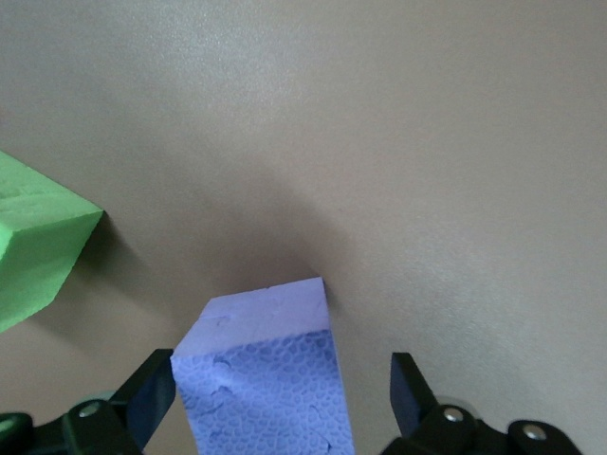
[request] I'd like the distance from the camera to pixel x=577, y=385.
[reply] 0.204 metres.
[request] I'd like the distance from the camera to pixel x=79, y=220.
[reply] 0.160 metres.
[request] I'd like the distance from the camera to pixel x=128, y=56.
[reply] 0.165 metres.
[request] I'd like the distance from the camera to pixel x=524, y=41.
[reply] 0.169 metres.
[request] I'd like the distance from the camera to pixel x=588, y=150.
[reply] 0.180 metres.
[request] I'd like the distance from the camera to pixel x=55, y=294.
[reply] 0.181 metres.
